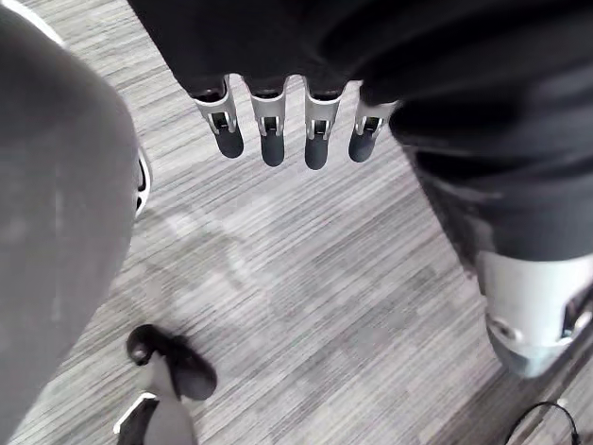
Which one is more distant from the lens: pixel column 466, row 418 or pixel column 292, row 52?
Answer:
pixel column 466, row 418
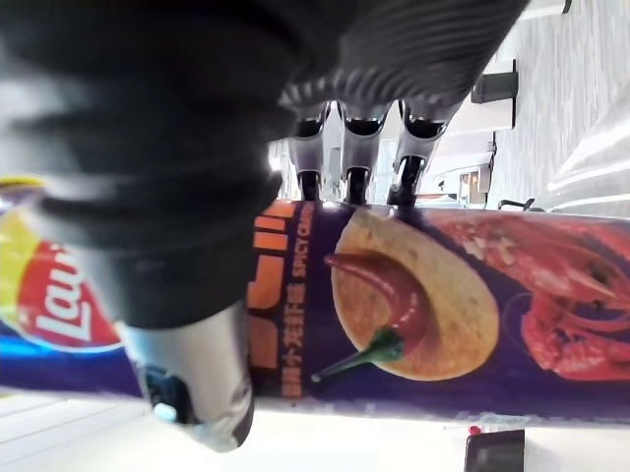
Which one is more distant from the lens: pixel column 237, row 338 or pixel column 320, row 107?
Answer:
pixel column 320, row 107
